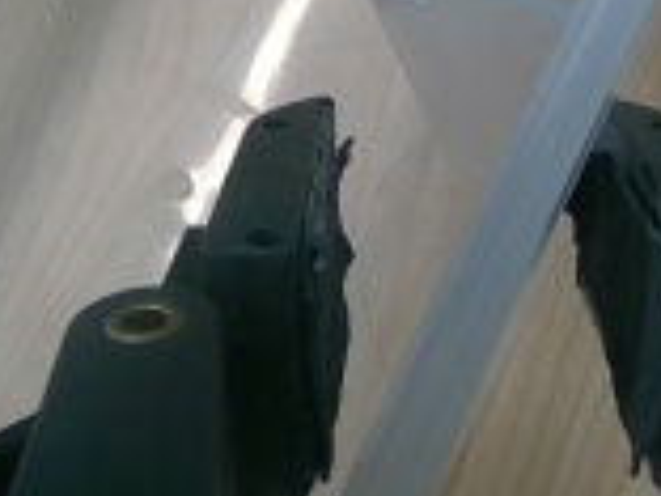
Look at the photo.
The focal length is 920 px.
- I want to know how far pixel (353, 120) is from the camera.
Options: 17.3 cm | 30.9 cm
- 17.3 cm
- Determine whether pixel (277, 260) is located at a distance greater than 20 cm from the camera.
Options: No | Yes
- No
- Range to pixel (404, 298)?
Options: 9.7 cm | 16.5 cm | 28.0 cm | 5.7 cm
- 16.5 cm
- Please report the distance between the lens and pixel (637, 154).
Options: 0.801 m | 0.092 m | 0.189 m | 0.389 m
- 0.092 m
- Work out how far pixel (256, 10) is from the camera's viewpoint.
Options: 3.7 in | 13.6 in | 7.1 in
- 7.1 in
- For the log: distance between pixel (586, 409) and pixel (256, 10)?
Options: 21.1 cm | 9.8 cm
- 9.8 cm
